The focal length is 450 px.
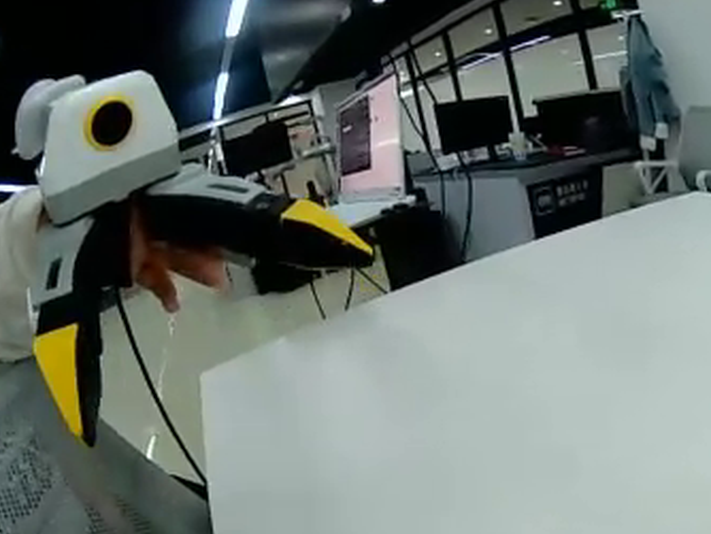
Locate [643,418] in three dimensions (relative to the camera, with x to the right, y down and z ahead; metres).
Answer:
(0.205, 0.102, 0.260)

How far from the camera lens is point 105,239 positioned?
220 millimetres

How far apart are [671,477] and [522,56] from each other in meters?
4.388

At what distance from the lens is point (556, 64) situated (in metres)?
3.441

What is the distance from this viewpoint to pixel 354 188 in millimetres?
958

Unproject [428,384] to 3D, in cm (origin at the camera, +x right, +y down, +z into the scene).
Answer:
(6.7, 10.7, 39.8)

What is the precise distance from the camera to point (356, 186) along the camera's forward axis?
0.948 m

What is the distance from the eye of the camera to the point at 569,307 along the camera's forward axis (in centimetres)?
46.5

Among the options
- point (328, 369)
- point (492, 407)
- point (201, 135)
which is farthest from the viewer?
point (201, 135)

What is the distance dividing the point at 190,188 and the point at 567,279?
1.586 ft

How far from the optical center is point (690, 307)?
384 mm

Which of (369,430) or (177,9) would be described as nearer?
(369,430)

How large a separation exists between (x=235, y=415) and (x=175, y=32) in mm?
4156

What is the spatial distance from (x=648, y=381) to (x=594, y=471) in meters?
0.112

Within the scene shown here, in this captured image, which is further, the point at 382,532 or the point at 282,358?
the point at 282,358

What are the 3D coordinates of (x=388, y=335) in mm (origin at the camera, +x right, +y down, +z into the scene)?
(39, 81, 534)

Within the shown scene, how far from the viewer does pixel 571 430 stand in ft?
0.905

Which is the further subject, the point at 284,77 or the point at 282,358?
the point at 284,77

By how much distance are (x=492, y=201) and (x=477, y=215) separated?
0.545ft

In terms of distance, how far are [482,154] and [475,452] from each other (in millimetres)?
2716

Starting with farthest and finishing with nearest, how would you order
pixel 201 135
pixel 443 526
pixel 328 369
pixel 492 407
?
pixel 201 135
pixel 328 369
pixel 492 407
pixel 443 526

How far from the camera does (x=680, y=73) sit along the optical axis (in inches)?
70.86

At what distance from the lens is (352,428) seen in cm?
36.5
